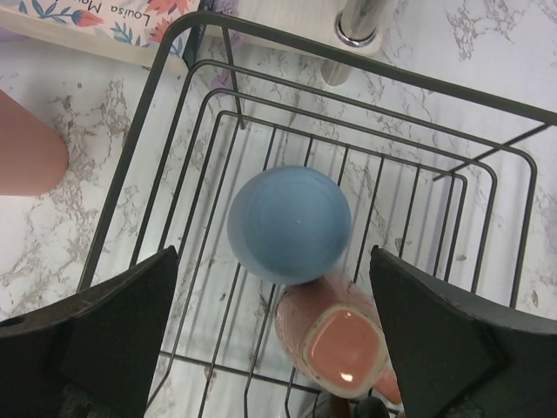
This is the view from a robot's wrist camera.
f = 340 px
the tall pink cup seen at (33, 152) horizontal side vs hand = left
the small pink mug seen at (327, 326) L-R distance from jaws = 3 cm right
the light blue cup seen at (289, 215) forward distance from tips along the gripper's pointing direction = 2 cm
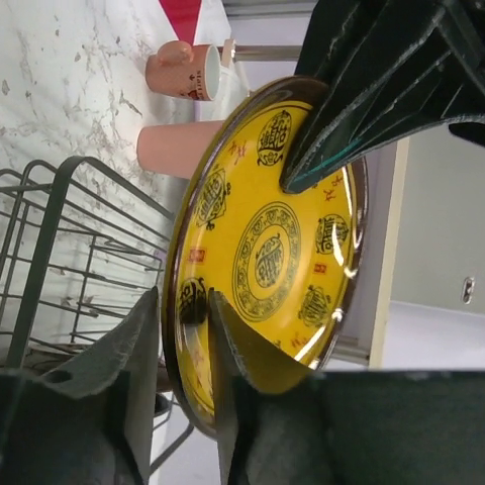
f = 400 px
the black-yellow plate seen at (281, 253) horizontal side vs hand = right
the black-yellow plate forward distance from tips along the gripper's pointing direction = 4 cm
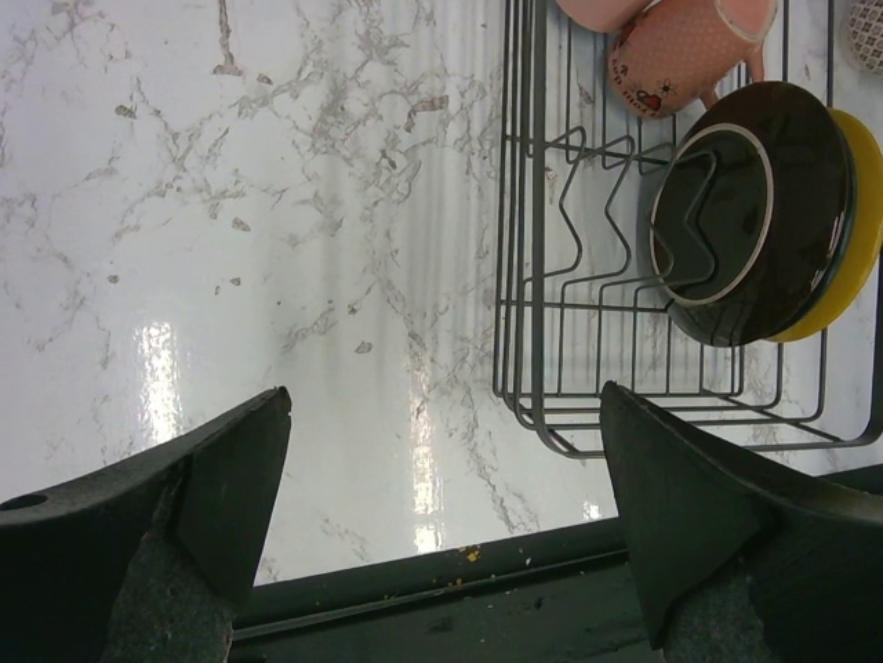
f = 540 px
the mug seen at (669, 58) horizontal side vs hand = right
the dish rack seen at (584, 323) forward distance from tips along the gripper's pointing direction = 17 cm
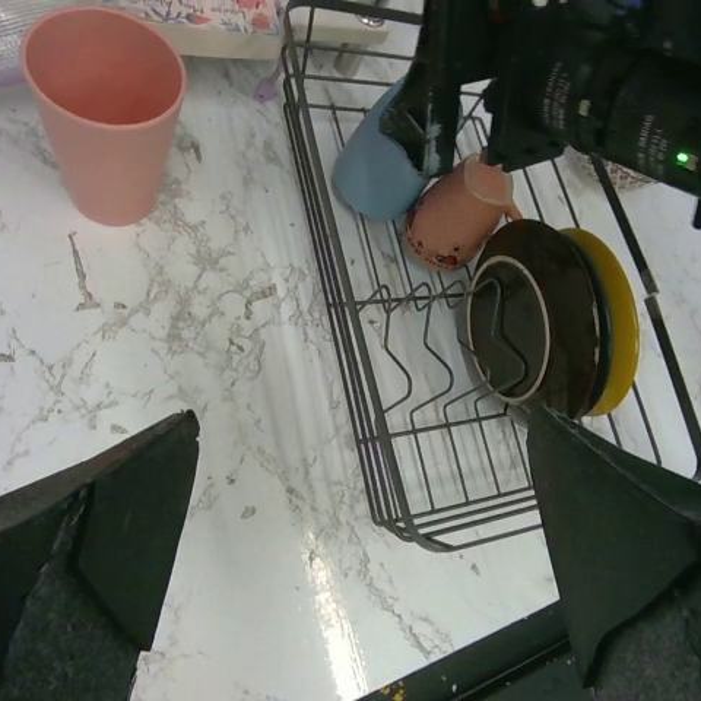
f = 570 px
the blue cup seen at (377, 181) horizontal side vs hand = right
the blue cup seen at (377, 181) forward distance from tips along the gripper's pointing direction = 32 cm
